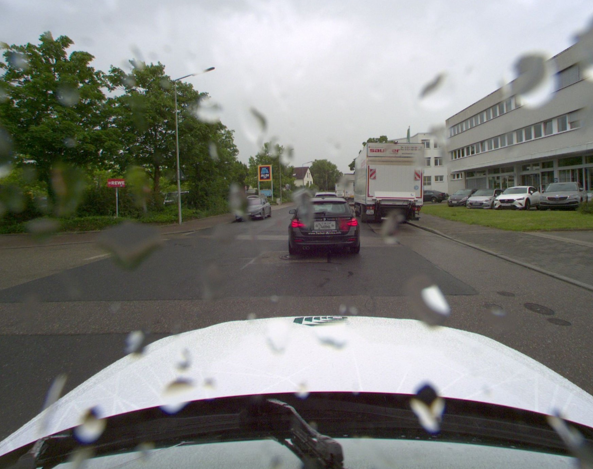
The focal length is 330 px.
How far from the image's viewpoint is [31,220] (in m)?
17.8

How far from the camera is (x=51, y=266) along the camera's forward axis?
8.31 meters

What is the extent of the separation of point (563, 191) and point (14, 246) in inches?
975

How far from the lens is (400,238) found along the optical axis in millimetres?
11046

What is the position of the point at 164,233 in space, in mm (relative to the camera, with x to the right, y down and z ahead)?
(-6113, -137, 15862)

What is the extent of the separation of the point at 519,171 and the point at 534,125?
5.00m

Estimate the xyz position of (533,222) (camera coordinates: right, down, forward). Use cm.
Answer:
(884, -44, 1184)

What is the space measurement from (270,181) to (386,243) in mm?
49552

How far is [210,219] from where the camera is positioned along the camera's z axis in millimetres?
23652

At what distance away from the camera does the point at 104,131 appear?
1719cm

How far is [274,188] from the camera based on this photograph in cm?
5874

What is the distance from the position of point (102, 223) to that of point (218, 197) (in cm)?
1102

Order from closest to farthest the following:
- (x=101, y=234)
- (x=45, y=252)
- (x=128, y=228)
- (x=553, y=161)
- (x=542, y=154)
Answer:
(x=45, y=252) → (x=101, y=234) → (x=128, y=228) → (x=542, y=154) → (x=553, y=161)

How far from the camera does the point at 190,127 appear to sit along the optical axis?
818 inches

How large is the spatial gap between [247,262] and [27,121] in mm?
16278

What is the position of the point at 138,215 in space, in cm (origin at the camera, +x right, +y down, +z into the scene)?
(-853, -110, 1846)

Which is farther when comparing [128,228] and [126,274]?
[128,228]

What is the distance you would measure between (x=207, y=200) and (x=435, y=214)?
634 inches

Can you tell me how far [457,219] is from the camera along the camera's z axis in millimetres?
15779

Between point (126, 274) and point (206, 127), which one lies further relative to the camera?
point (206, 127)

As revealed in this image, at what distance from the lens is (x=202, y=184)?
24869 mm

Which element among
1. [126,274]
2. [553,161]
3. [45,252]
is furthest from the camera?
[553,161]

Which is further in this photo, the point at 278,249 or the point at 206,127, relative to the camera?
the point at 206,127
